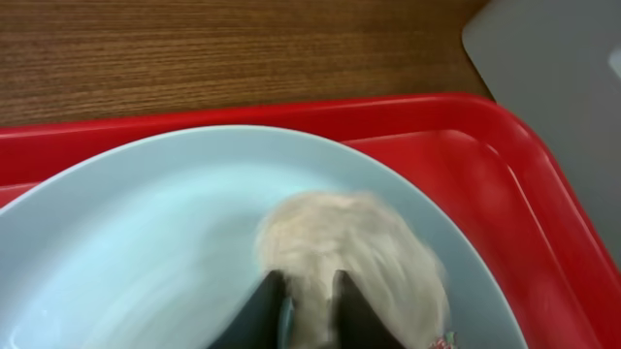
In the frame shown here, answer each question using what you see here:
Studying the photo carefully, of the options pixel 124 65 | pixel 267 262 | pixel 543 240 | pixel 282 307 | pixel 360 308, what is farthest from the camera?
pixel 543 240

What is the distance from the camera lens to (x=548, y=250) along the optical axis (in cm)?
15.7

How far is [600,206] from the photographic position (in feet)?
0.503

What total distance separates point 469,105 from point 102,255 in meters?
0.175

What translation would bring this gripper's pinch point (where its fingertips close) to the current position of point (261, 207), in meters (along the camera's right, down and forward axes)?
(-0.018, -0.021, 0.027)

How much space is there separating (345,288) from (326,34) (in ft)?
0.487

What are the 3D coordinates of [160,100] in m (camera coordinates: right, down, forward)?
(-0.066, -0.033, 0.136)

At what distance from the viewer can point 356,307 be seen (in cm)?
6.9

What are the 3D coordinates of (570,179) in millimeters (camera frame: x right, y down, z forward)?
(135, 2, 162)

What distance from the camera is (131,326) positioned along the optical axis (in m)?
0.098

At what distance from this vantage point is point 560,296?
149mm

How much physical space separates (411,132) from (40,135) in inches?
6.04

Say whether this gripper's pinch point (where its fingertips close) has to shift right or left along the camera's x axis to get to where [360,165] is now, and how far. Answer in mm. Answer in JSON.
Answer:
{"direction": "right", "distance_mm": 20}

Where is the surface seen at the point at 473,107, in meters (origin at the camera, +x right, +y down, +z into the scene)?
(0.086, -0.036, 0.166)

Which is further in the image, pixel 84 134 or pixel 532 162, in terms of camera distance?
pixel 532 162

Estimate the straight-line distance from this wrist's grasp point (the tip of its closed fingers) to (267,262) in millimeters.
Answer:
25

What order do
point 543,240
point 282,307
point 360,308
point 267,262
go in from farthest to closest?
point 543,240 → point 267,262 → point 282,307 → point 360,308

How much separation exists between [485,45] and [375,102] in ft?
0.324

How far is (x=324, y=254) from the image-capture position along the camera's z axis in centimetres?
11.4

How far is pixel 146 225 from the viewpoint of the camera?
0.349ft

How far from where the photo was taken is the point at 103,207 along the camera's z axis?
0.328 ft

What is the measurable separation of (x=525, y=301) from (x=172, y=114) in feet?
0.564

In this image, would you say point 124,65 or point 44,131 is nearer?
point 44,131

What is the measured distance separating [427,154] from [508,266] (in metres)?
0.065

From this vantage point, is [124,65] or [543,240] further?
[543,240]

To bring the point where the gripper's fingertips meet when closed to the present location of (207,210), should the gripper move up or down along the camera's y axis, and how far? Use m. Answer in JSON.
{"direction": "up", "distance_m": 0.021}

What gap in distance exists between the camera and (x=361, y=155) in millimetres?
123
